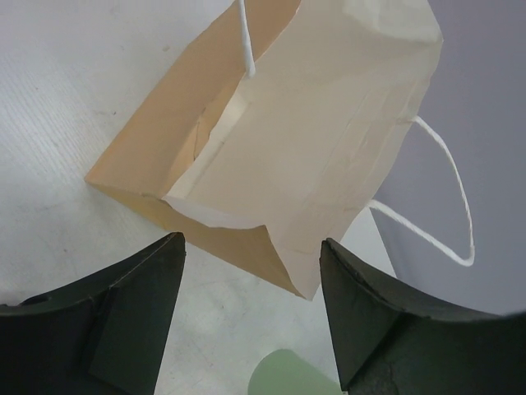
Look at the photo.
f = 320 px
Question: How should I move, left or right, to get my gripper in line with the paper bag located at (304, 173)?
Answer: right

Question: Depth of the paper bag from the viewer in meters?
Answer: 0.265

